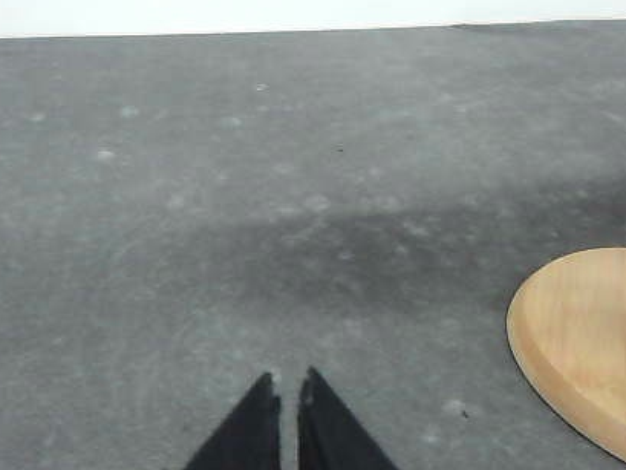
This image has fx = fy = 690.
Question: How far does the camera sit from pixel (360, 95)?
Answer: Depth: 581 mm.

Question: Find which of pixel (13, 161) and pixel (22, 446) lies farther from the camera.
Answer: pixel (13, 161)

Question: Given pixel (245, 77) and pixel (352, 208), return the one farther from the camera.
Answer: It would be pixel (245, 77).

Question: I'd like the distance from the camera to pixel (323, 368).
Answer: Roughly 303 mm from the viewpoint.

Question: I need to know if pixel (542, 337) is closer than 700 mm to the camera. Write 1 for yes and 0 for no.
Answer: 1

